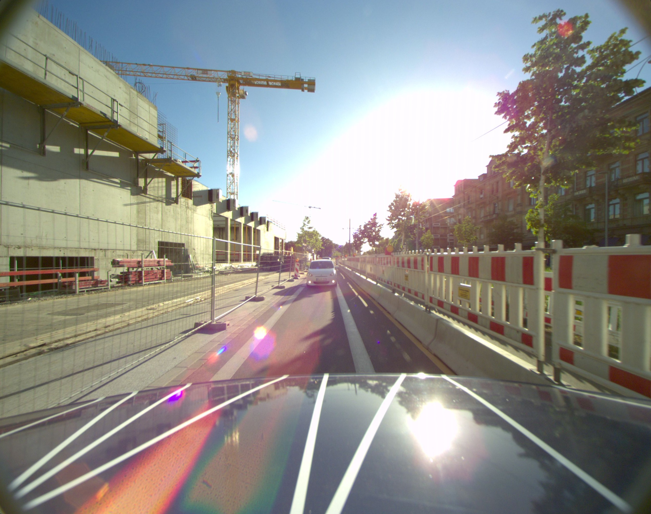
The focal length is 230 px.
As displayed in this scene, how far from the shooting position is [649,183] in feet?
68.2

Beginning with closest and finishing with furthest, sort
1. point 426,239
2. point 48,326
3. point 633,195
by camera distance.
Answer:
point 48,326 < point 633,195 < point 426,239

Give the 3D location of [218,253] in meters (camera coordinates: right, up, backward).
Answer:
(-18.60, 1.02, -39.33)

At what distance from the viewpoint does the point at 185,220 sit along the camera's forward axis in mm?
17406

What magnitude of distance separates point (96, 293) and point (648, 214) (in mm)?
41724

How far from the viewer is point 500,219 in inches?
1552

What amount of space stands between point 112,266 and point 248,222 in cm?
1986

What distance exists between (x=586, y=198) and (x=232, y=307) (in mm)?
37938

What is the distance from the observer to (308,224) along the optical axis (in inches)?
1430

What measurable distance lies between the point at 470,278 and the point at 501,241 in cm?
3778

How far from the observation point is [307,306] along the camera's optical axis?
790 centimetres

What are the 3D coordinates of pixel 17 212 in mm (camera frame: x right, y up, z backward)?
(-11798, 1785, -8721)

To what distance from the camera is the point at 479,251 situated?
4612 centimetres

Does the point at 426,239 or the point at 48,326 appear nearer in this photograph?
the point at 48,326

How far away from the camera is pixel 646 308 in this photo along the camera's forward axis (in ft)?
4.36

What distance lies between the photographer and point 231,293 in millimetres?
10570

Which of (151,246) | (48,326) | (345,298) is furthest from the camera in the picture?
(151,246)

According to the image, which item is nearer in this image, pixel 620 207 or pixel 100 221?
pixel 100 221

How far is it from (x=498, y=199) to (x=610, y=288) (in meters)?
49.1

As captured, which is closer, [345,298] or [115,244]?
[345,298]

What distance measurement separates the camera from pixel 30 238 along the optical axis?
907 cm

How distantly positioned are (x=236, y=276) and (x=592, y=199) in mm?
38189

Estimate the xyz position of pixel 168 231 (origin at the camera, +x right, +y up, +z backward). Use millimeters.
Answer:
(-10913, 1936, -15807)
